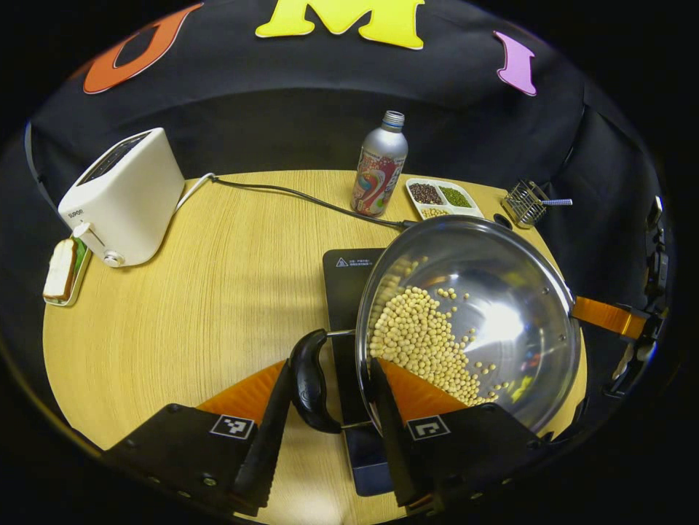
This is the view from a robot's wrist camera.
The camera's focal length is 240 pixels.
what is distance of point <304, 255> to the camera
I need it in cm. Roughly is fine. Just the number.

26

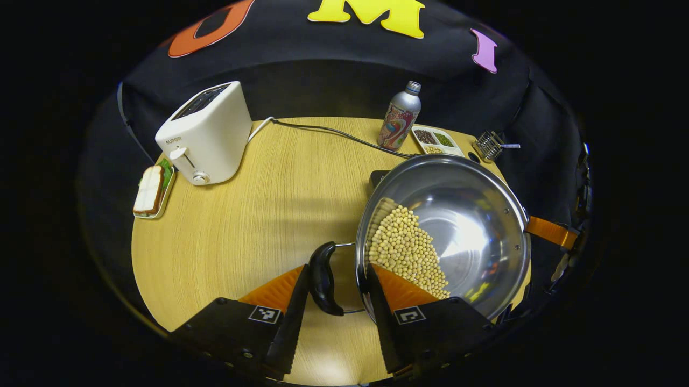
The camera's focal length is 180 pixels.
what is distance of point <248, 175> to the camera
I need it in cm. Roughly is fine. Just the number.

25

